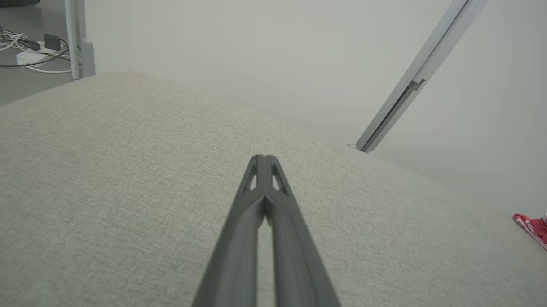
Query: What's the camera's distance to the point at (349, 209) (centimetres)? Number only.
Result: 26.3
Query: Would you say the point at (207, 239) is behind the point at (479, 93), depth-wise, from the camera's view?
Result: Nope
Query: Between the point at (378, 260) and the point at (510, 78), which is at greater depth?
Result: point at (510, 78)
